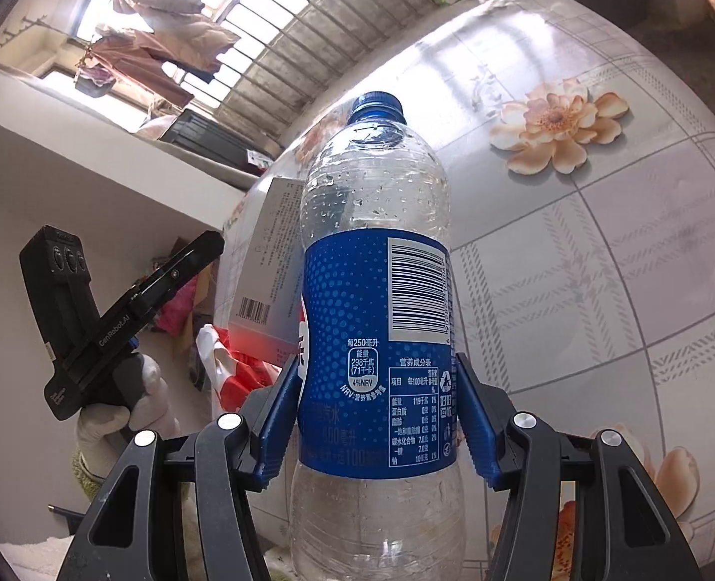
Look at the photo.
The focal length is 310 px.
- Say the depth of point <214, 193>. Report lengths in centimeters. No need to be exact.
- 120 centimeters
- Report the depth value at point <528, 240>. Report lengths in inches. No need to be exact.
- 6 inches
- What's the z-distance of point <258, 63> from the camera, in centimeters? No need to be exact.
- 162 centimeters
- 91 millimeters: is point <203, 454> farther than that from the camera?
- No
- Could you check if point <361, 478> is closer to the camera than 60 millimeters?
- No
